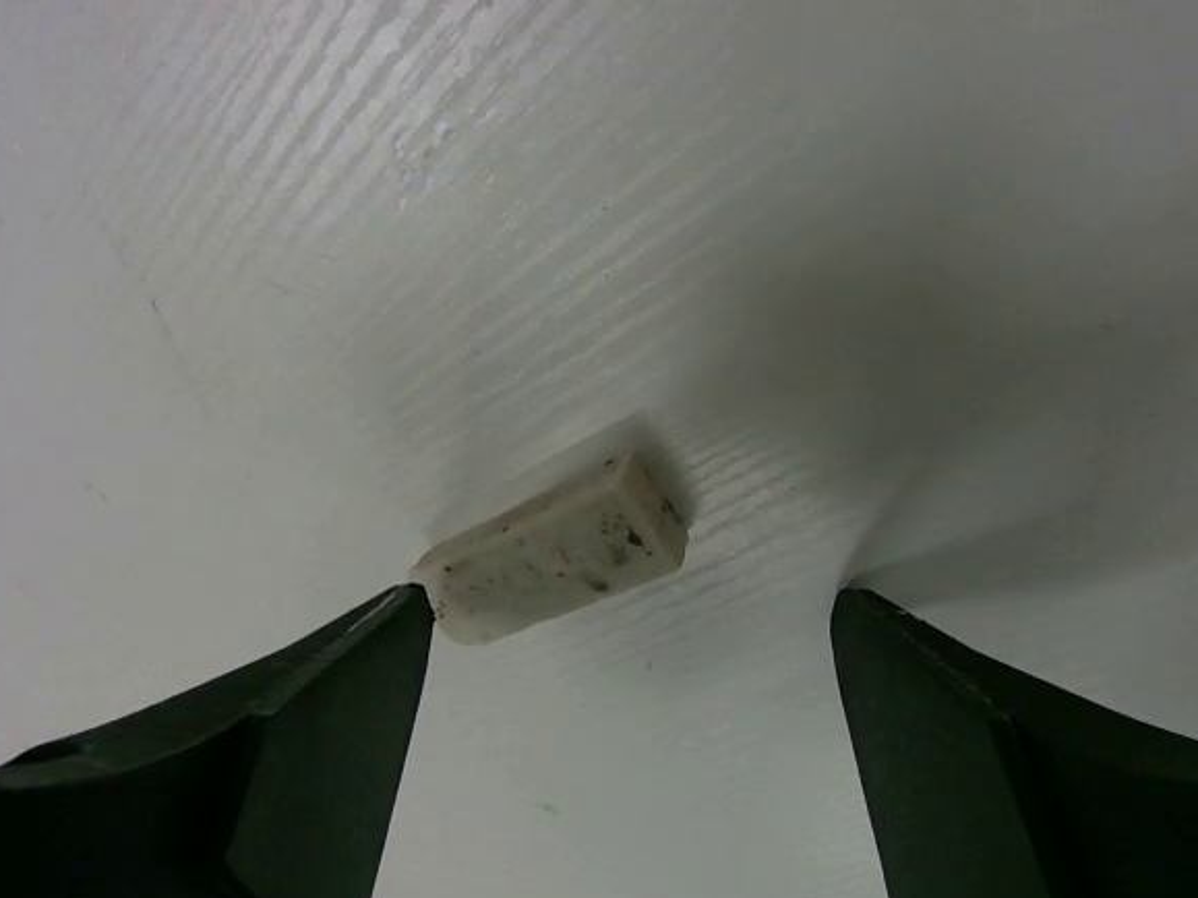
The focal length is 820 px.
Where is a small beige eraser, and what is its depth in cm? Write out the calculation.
Position in the image: (601, 536)
Edge pixels: (525, 504), (576, 607)
Apparent size = sqrt((576 - 525)**2 + (607 - 504)**2) = 115 px
Physical size ~ 2.1 cm
Depth = focal length * physical size / apparent size = 820 * 2.1 / 115 = 15.0 cm
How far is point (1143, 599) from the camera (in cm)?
13.3
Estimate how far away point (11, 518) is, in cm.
19.6
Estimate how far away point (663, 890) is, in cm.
21.3
